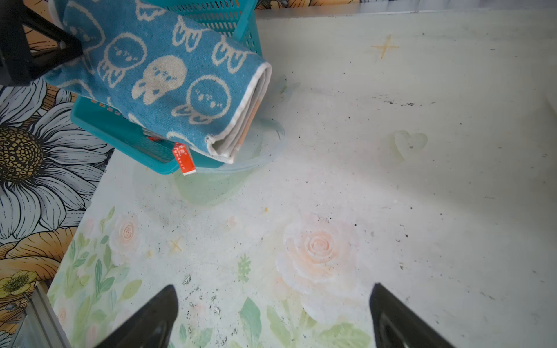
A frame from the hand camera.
Should the camera swing left or right to bring the towel seen at (x=184, y=81) toward the centre of the view?
left
Is it true that the towel seen at (x=184, y=81) is anywhere but the left half of the image?
no
